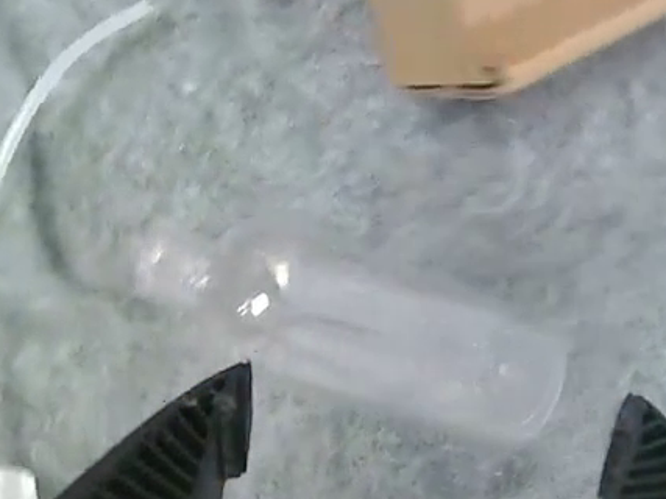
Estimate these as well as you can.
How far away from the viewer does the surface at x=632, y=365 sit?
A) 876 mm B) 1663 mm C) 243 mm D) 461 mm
C
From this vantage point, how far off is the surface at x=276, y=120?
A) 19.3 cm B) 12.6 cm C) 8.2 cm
A
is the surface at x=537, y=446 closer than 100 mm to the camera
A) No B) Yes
A
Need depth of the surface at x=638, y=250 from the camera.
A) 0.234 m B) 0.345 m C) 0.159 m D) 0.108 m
A
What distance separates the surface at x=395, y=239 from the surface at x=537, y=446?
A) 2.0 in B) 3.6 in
B
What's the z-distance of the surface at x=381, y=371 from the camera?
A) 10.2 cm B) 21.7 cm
B
